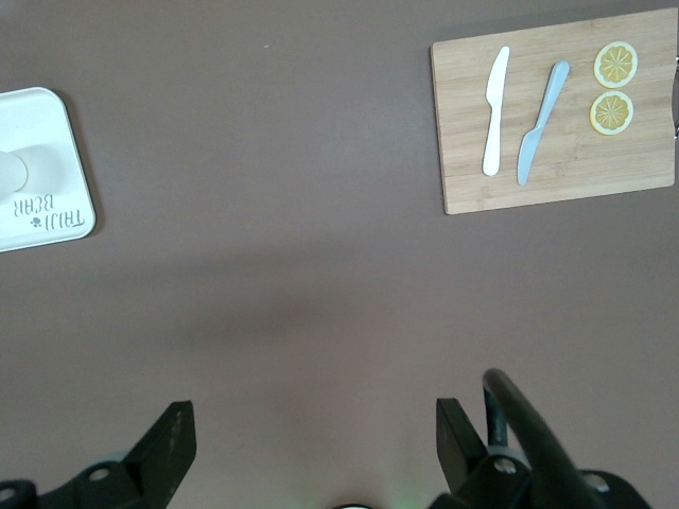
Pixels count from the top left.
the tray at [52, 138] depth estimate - 59.6 cm
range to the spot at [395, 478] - 68.7 cm
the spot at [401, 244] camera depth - 61.9 cm
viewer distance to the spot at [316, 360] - 65.3 cm
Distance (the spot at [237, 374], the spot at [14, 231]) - 40.4 cm
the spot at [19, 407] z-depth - 67.4 cm
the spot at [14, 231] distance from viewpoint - 62.0 cm
